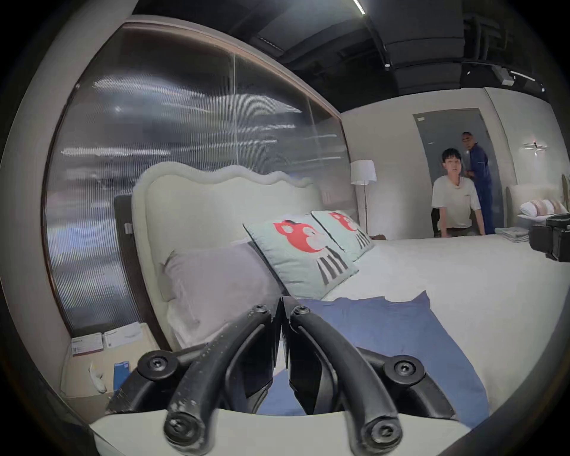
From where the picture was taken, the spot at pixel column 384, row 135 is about 231 cm away.
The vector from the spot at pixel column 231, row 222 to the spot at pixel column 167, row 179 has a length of 39 cm.
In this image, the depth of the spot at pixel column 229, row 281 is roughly 51 cm.
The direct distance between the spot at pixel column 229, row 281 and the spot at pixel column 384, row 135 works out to 315 cm.
